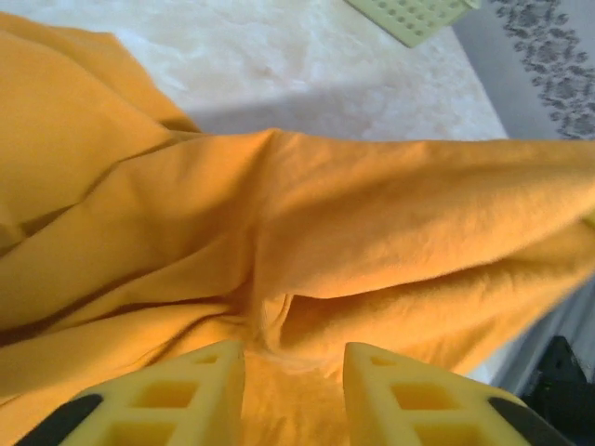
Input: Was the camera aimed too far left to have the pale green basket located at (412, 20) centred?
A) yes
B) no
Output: A) yes
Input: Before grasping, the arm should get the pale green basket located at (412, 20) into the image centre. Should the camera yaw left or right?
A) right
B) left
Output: A) right
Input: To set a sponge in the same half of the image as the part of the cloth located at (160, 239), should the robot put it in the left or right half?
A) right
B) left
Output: B) left
